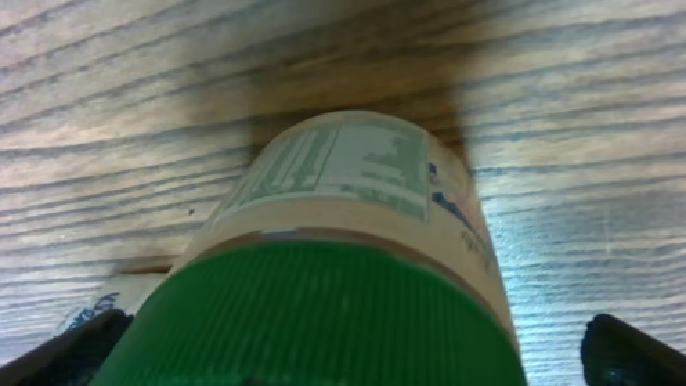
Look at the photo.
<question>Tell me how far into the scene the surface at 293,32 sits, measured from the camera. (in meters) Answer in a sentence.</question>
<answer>The z-distance from the camera to the surface at 293,32 is 0.110 meters.</answer>
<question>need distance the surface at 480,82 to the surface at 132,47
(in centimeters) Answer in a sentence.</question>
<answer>A straight line from the surface at 480,82 to the surface at 132,47 would be 9.0 centimeters long.</answer>
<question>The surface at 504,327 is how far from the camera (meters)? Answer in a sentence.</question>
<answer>Measured from the camera, the surface at 504,327 is 0.066 meters away.</answer>
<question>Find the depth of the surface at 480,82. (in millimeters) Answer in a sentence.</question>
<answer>The surface at 480,82 appears at a camera distance of 109 millimeters.</answer>
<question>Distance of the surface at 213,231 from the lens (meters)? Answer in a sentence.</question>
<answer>The surface at 213,231 has a depth from the camera of 0.074 meters.</answer>
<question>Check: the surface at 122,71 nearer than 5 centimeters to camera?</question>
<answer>no</answer>
